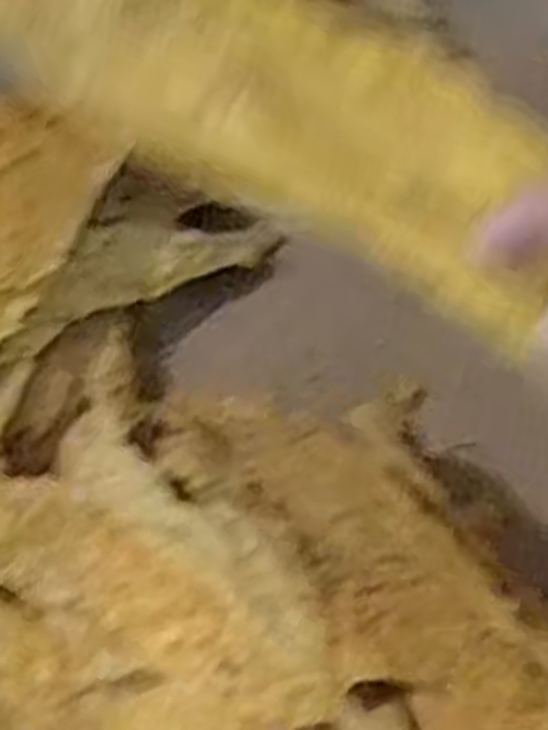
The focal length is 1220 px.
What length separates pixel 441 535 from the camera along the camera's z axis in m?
0.710

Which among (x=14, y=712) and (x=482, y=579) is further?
(x=14, y=712)

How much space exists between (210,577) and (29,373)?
14.80 inches

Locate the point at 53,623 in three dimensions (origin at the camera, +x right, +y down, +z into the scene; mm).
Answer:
(-141, 165, 780)

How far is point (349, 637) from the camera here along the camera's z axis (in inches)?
24.26

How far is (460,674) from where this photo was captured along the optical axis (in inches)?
24.26

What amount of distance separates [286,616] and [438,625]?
79 millimetres

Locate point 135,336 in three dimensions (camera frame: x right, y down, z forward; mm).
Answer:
(-121, -25, 1057)

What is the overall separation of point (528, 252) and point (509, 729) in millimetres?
330

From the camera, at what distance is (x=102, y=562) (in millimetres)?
717

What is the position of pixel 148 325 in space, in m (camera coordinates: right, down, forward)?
(-0.110, -0.034, 1.062)

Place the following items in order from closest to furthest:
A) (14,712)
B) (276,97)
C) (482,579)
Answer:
(276,97) < (482,579) < (14,712)

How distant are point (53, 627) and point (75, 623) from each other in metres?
0.019

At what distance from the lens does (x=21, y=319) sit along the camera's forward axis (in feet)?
3.237

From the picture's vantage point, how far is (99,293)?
1.036m

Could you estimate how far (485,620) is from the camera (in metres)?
0.650

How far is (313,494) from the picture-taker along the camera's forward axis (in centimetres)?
72.0

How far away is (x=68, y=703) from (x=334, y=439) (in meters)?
0.237

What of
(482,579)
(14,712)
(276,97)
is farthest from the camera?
(14,712)

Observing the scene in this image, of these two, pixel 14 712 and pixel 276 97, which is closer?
pixel 276 97

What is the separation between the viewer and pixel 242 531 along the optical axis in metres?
0.667

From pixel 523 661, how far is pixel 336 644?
99mm
